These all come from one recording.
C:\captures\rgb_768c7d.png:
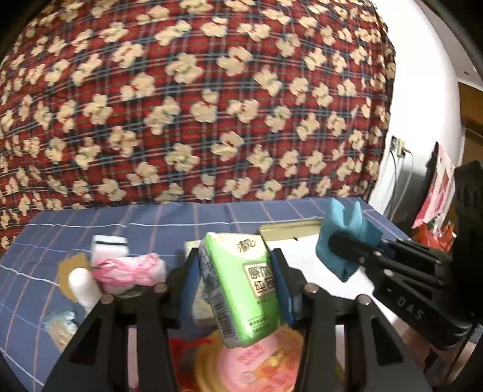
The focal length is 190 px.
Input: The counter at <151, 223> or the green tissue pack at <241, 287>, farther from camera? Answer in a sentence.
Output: Looking at the counter at <151, 223> and the green tissue pack at <241, 287>, the one further back is the counter.
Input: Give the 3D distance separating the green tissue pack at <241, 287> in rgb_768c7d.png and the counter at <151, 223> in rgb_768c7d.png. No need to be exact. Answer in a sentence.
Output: Between the green tissue pack at <241, 287> in rgb_768c7d.png and the counter at <151, 223> in rgb_768c7d.png, the distance is 34 cm.
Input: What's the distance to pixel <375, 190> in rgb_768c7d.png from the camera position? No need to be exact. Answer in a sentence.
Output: Measured from the camera, pixel <375, 190> in rgb_768c7d.png is 67 cm away.
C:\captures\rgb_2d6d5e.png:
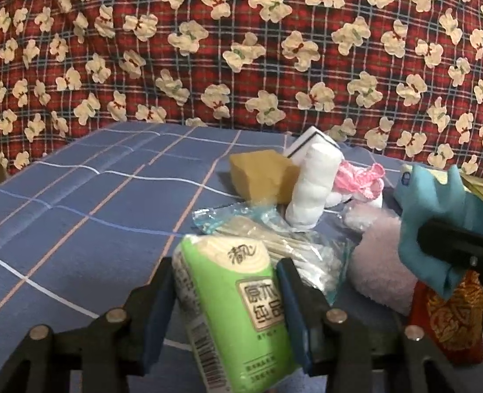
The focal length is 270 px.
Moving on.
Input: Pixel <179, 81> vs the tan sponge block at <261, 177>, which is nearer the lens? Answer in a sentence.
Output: Comparing pixel <179, 81> and the tan sponge block at <261, 177>, the smaller distance from the camera belongs to the tan sponge block at <261, 177>.
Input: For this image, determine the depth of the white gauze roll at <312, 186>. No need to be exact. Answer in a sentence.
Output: The white gauze roll at <312, 186> sits 23 cm from the camera.
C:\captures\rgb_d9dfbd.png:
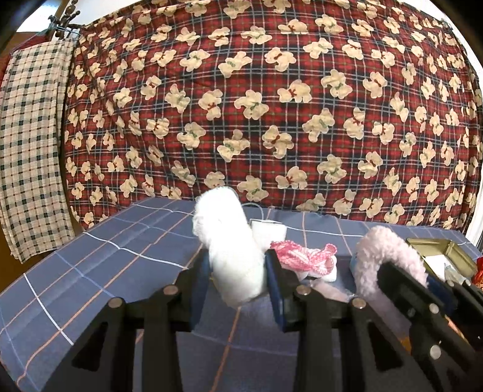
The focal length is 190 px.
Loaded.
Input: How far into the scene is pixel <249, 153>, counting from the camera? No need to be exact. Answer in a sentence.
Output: In camera coordinates, pixel <249, 153> has a depth of 43 cm.
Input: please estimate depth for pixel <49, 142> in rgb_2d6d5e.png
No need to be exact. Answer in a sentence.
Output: The distance from the camera to pixel <49, 142> in rgb_2d6d5e.png is 59 cm.
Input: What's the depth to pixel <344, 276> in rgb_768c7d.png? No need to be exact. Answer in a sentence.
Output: Pixel <344, 276> in rgb_768c7d.png is at a depth of 13 cm.
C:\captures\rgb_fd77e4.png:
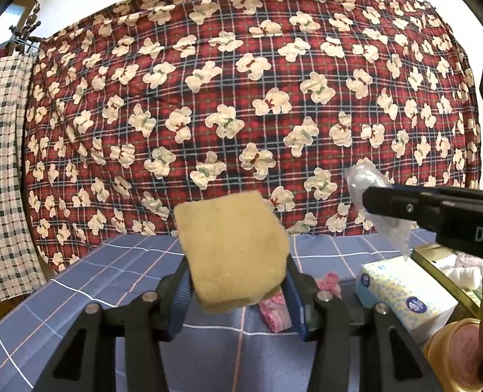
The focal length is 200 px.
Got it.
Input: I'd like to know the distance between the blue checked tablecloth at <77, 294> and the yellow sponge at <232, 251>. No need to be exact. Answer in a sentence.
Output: In the real scene, the blue checked tablecloth at <77, 294> and the yellow sponge at <232, 251> are separated by 31 cm, point to point.
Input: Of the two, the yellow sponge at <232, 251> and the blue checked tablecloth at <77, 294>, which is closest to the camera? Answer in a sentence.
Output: Of the yellow sponge at <232, 251> and the blue checked tablecloth at <77, 294>, nearest the camera position is the yellow sponge.
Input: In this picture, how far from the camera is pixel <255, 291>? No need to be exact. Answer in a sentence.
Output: Pixel <255, 291> is at a depth of 9 cm.
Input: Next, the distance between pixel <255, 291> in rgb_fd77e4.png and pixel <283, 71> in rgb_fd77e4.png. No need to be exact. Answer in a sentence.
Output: The segment joining pixel <255, 291> in rgb_fd77e4.png and pixel <283, 71> in rgb_fd77e4.png has a length of 41 cm.
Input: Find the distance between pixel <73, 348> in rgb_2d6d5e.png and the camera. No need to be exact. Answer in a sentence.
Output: The estimated depth of pixel <73, 348> in rgb_2d6d5e.png from the camera is 6 cm.
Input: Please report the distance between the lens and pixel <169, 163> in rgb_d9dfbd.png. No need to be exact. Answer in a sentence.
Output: From where the picture was taken, pixel <169, 163> in rgb_d9dfbd.png is about 49 cm away.
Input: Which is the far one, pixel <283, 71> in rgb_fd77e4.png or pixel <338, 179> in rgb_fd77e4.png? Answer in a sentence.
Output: Comparing how far pixel <283, 71> in rgb_fd77e4.png and pixel <338, 179> in rgb_fd77e4.png are from the camera, the farther is pixel <338, 179> in rgb_fd77e4.png.
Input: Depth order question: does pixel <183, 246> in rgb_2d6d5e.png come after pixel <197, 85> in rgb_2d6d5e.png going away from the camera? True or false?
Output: False
